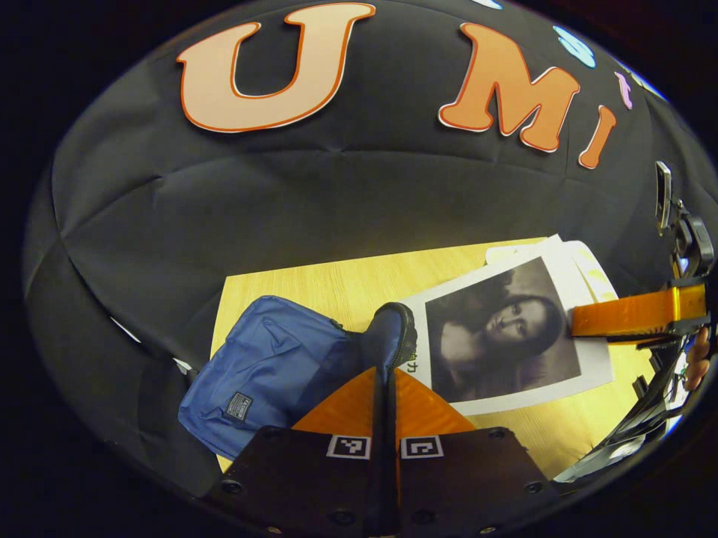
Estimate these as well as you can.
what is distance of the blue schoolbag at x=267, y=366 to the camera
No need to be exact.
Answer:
12 in.
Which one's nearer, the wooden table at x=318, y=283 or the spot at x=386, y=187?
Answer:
The spot at x=386, y=187.
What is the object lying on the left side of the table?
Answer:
A blue fabric bag.
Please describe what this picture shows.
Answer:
A fisheye view shows two orange-fingered grippers at a light wooden table with a blue fabric bag and printed pictures, in front of a dark backdrop bearing large letters.
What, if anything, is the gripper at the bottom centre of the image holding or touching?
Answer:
A dark blue object with a black edge.
